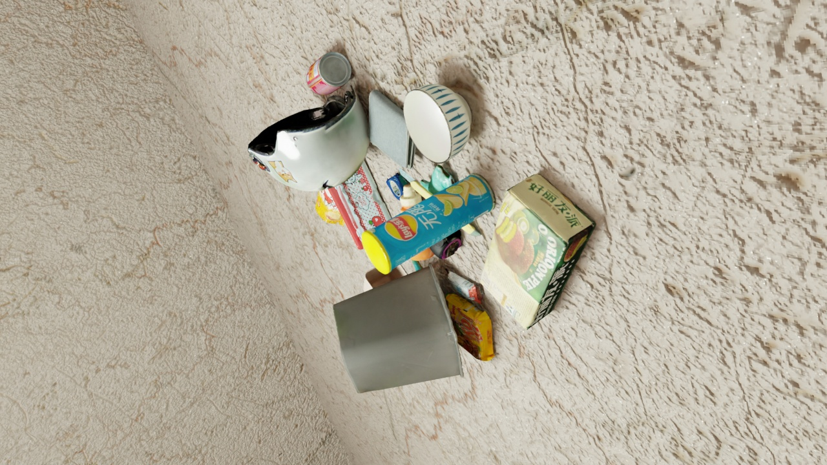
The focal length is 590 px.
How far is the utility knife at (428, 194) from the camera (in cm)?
102.4
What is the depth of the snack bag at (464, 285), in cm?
114.2
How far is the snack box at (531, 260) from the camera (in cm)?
86.9
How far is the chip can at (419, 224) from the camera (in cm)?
91.5
